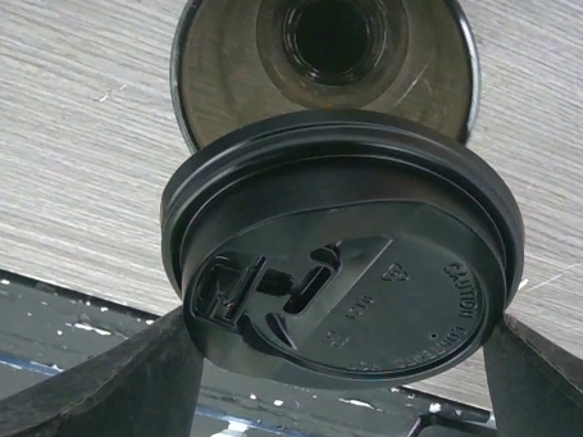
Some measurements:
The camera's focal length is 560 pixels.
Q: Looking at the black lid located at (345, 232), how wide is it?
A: 0.081 m.
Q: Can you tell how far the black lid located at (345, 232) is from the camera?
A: 0.111 m.
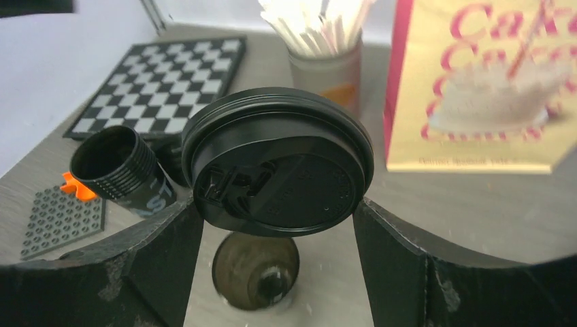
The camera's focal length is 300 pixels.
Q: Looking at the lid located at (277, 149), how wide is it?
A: 0.081 m.
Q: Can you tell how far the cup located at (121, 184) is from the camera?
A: 0.354 m.
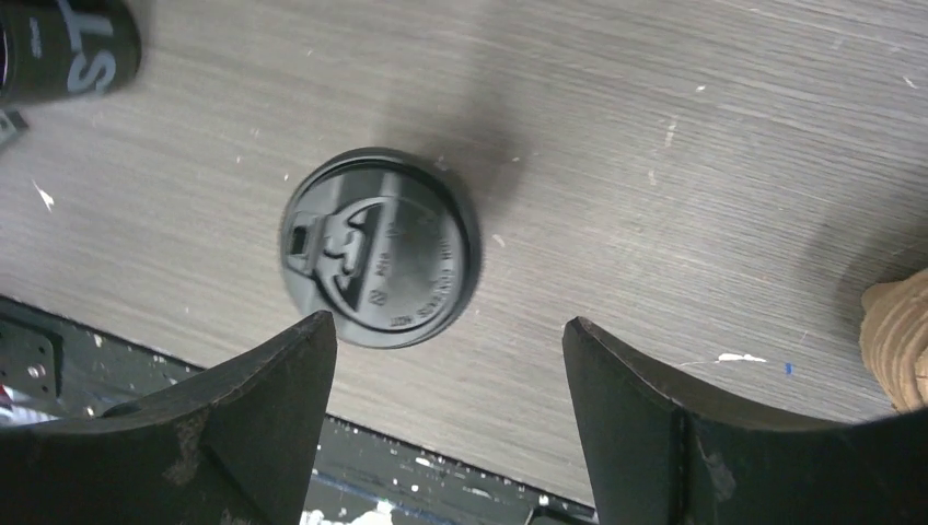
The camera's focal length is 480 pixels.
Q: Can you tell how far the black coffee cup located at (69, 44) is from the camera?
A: 0.241 m.
